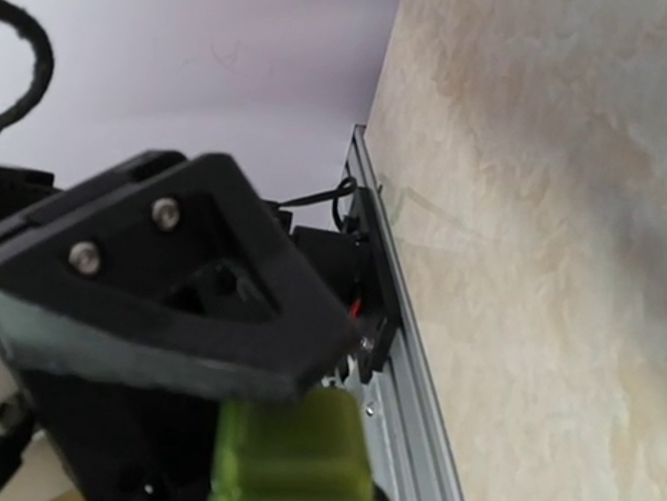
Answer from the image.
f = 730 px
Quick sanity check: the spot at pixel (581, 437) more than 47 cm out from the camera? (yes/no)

No

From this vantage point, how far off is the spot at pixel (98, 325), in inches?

About 4.9 in

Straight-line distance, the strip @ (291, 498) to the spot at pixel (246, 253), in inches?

About 2.2 in

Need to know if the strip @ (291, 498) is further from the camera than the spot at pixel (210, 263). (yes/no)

No

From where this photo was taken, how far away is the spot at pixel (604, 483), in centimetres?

About 23.5 cm

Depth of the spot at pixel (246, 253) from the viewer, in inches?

About 5.6 in

